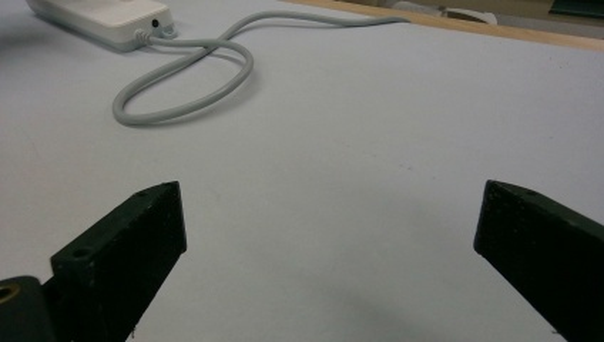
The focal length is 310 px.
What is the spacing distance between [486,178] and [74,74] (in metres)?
0.356

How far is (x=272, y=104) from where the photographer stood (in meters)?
0.247

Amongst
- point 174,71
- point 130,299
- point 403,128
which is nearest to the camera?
point 130,299

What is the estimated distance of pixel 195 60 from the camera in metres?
0.302

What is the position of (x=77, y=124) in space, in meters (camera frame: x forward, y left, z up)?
(0.235, 0.171, 0.035)

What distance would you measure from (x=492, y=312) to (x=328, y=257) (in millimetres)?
75

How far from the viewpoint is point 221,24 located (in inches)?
14.44

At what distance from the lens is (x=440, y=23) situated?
39.5 centimetres

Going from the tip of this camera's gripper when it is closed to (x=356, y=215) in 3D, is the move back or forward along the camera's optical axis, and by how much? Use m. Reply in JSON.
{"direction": "forward", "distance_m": 0.058}

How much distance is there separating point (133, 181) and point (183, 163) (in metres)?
0.031

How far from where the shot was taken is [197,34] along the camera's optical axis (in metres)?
0.347

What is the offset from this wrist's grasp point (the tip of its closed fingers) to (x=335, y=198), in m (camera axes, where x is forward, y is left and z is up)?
(0.067, -0.011, -0.010)

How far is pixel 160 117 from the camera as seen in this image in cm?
23.1

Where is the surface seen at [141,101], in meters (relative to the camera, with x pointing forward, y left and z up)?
(0.253, 0.131, 0.057)

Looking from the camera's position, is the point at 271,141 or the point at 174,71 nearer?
the point at 271,141

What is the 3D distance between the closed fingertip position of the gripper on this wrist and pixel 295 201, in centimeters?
6.8

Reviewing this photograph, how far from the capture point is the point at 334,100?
0.817 ft

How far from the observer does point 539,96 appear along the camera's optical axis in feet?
0.808

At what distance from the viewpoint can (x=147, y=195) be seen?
0.079 meters

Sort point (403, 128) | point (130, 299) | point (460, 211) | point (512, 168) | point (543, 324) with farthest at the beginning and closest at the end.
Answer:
point (403, 128) > point (512, 168) > point (460, 211) > point (543, 324) > point (130, 299)

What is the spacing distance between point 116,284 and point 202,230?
107 millimetres

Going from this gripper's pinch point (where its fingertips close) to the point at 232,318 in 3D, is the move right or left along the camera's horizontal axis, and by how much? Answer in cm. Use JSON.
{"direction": "left", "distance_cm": 3.9}

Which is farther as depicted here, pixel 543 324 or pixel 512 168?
pixel 512 168

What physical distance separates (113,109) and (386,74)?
0.228 m

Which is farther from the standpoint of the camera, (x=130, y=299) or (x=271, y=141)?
(x=271, y=141)

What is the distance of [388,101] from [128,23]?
265 millimetres

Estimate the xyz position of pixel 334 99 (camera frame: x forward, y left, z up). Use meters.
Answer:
(0.250, -0.026, 0.058)
